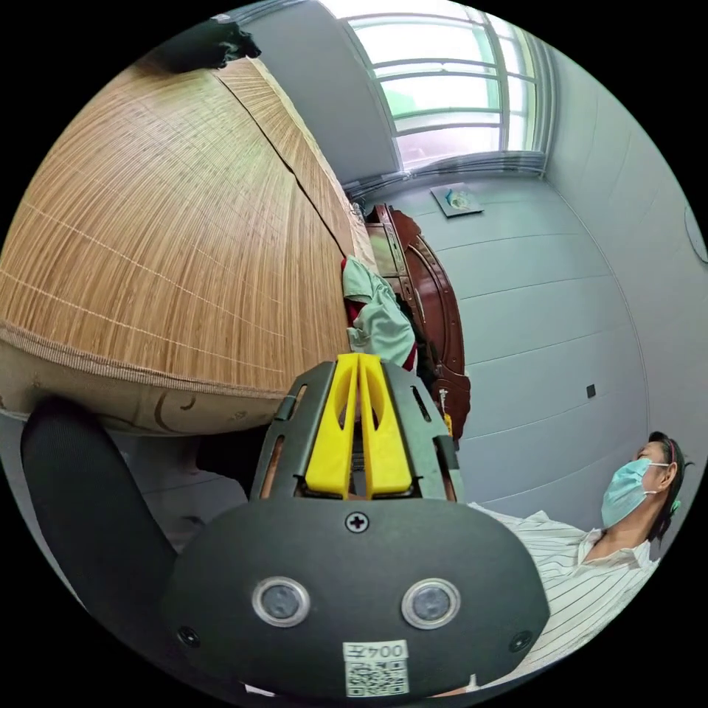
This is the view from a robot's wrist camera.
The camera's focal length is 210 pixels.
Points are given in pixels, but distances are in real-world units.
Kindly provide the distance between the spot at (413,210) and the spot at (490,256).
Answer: From the spot at (413,210) to the spot at (490,256) it is 3.6 feet.
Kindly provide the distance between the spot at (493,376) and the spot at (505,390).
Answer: From the spot at (493,376) to the spot at (505,390) it is 0.6 feet.
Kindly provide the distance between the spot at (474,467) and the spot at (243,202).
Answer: From the spot at (474,467) to the spot at (243,202) it is 7.0 feet.
